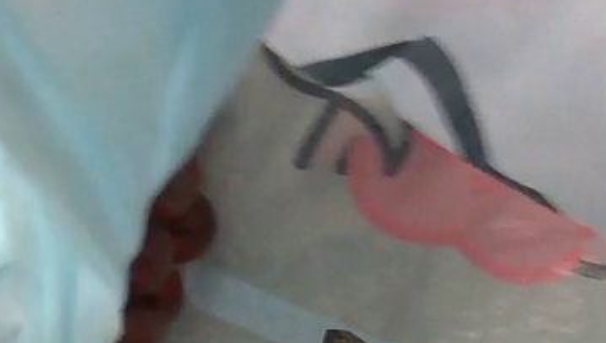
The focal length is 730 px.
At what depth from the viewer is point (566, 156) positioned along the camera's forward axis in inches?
8.12

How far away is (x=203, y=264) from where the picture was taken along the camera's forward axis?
0.208 meters

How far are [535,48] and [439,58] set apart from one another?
2.4 centimetres

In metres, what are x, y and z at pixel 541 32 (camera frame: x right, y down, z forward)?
(0.061, -0.035, 0.209)

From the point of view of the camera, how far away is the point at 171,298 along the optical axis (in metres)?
0.197

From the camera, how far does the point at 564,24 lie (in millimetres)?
210

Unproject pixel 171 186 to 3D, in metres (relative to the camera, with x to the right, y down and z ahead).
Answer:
(-0.036, 0.004, 0.194)

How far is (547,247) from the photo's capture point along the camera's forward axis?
8.11 inches

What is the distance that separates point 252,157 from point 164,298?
0.156ft

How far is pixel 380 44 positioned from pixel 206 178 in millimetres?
60

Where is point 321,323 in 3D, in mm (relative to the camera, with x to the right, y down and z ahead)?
(5, 43, 205)

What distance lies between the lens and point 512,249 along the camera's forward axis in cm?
20.6

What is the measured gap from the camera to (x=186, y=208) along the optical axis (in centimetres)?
19.8

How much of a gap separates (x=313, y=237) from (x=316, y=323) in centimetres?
2.4

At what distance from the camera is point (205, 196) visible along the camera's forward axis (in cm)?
20.6

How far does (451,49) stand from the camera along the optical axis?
209mm

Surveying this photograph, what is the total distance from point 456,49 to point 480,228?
0.048 meters
